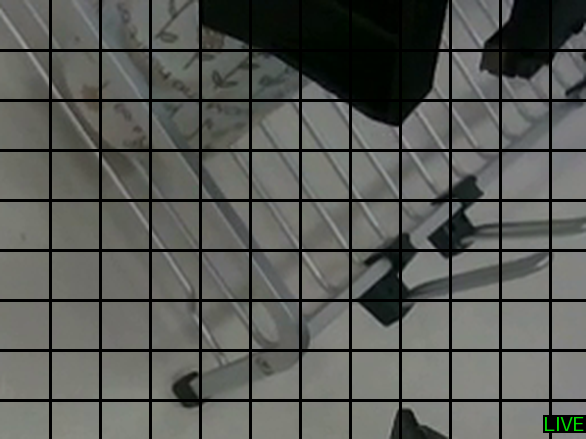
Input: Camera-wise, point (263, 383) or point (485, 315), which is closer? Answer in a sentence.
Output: Point (263, 383) is nearer.
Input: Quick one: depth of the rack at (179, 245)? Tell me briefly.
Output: About 42.2 cm from the camera.
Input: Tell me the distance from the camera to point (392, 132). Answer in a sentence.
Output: Its depth is about 53.1 cm.
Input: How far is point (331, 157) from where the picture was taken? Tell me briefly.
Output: Somewhere near 49.3 cm.
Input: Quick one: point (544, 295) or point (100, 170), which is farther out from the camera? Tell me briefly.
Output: Farther: point (544, 295)
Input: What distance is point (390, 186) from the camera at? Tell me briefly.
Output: 51.3 cm or so.
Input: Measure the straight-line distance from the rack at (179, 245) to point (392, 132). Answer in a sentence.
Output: I'd say 16.6 cm.
